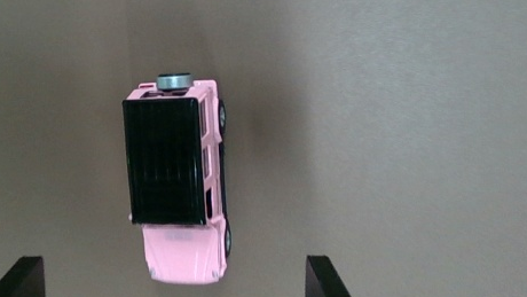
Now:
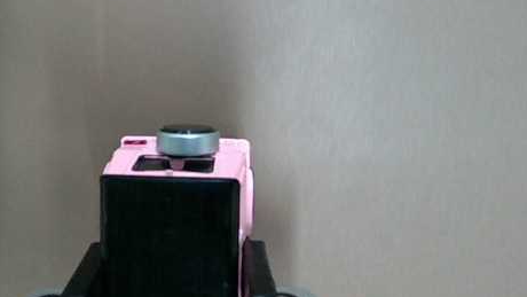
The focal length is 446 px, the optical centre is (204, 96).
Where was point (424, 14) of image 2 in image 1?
[349, 257]
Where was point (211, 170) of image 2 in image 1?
moved
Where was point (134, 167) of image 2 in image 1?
moved
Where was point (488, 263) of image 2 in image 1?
out of view
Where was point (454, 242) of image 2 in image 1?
out of view
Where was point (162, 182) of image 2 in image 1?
moved
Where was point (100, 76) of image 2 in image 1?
[155, 288]
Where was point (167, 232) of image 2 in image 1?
moved
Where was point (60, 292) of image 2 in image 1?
on the gripper
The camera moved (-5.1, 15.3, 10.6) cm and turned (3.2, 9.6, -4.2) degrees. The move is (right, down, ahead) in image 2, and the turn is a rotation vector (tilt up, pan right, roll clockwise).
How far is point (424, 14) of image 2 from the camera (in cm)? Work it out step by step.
Same point in image 1: (349, 257)
Lens distortion: small
Without the rotation = (349, 257) rotated by (-3.2, -9.6, 4.2) degrees = (260, 287)
Parallax in y = 287 - 14 = 273 px
Pixels from centre = 287 - 96 = 191 px
Depth = (focal length * move down - pixels from centre * move ahead) / parallax = (446 * 15.3 - 191 * 10.6) / 273 = (6823.8 - 2024.6) / 273 = 4799.2 / 273 = 17.6 cm
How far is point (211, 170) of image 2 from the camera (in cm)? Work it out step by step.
Same point in image 1: it moved, so can't triangulate
Depth: about 13.9 cm
